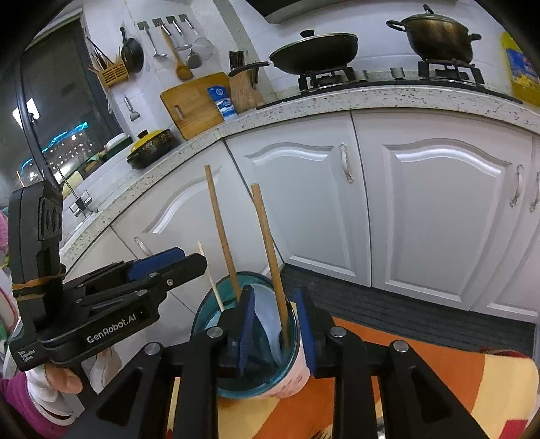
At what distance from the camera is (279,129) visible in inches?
19.95

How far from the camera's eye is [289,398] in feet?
0.708

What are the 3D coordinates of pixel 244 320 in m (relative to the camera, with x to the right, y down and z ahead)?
(-0.012, 0.036, 0.086)

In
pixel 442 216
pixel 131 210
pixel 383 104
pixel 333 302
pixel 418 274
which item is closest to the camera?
pixel 383 104

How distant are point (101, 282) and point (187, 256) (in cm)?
8.7

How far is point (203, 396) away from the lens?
4.7 cm

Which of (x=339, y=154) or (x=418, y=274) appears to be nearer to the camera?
(x=339, y=154)

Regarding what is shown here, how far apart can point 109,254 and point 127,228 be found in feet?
0.297

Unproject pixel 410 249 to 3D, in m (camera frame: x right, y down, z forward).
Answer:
(0.412, 0.028, 0.519)

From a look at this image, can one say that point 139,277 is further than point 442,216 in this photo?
No

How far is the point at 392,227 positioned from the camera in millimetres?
514

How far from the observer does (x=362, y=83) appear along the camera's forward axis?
0.333 metres

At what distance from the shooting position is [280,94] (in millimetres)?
944

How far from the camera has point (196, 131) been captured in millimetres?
818

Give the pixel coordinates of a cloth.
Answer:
(450,374)

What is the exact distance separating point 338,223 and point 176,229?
50.9cm

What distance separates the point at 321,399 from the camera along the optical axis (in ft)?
0.660

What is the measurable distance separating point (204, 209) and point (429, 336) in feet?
3.017
